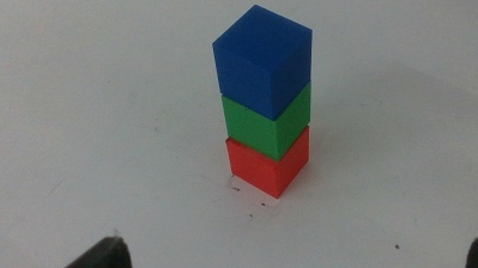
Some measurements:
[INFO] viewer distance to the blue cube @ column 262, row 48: 36 cm.
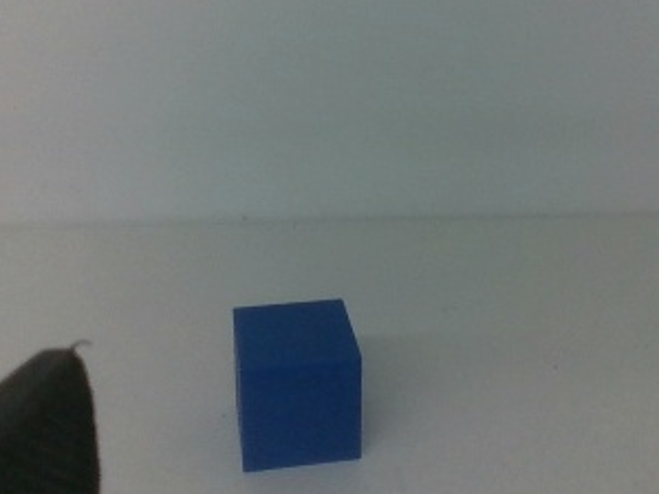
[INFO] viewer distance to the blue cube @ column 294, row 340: 42 cm.
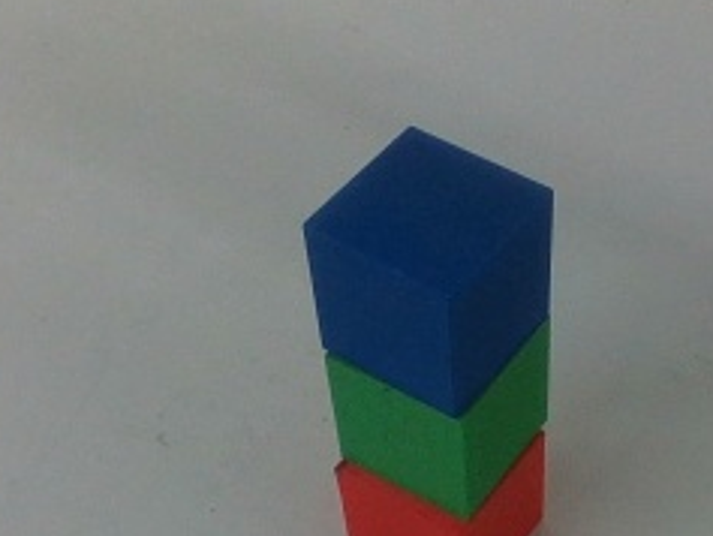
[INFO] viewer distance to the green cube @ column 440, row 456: 41 cm.
